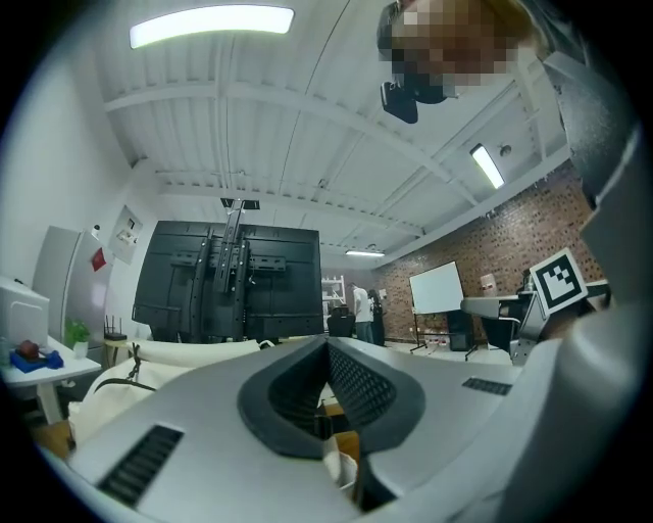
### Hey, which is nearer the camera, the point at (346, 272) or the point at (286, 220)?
The point at (286, 220) is in front.

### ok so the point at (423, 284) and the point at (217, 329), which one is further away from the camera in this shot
The point at (423, 284) is the more distant one.

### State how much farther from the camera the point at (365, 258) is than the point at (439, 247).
Looks like 2.03m.

